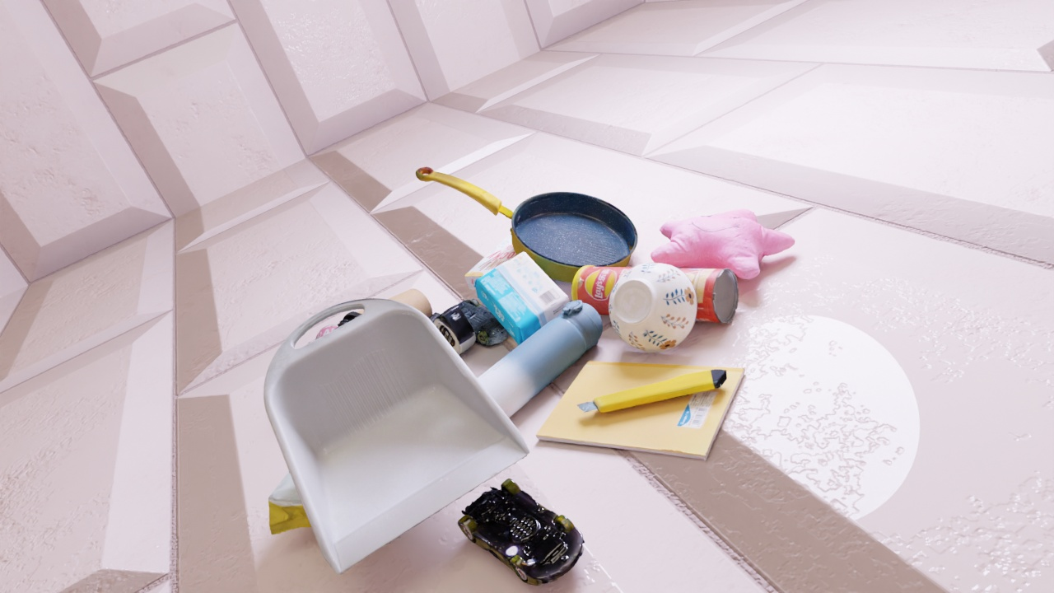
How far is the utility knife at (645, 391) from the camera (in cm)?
84.6
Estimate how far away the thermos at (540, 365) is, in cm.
95.5
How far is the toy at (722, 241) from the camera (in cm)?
106.0
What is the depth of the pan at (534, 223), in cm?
117.4
